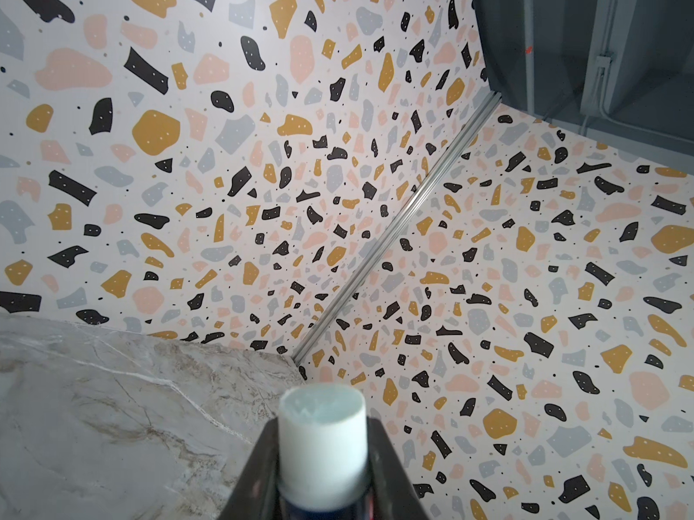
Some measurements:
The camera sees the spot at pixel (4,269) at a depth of 38.5 centimeters.
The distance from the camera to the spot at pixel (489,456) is 64.0 centimeters.
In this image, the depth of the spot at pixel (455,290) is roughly 78.9 centimeters.
